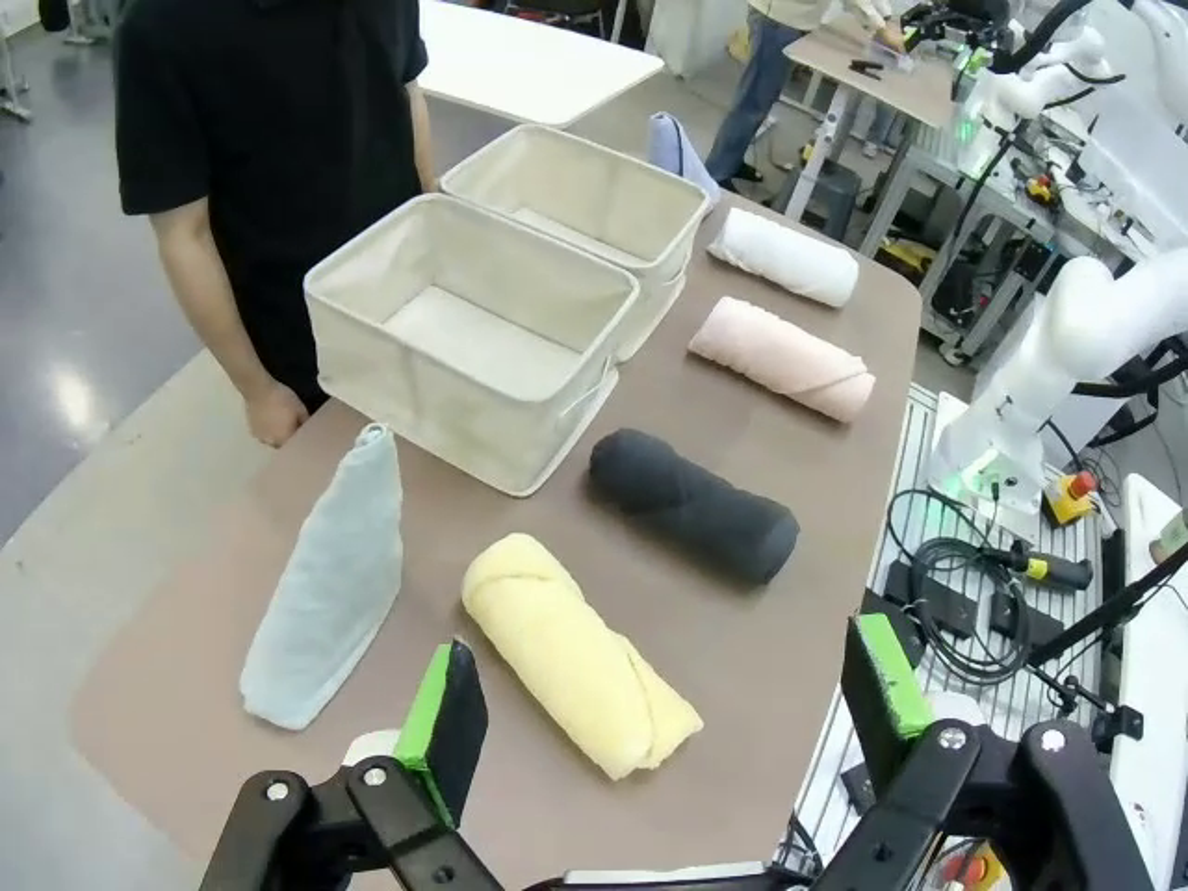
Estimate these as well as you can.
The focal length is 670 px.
I need the light teal towel seen at [340, 583] at the yellow towel seen at [583, 669]. Do I move it left or right in the picture?
Options: right | left
right
Would the yellow towel seen at [583, 669] turn out narrow enough for fingers spreading to 3.3cm?
Options: No | Yes
No
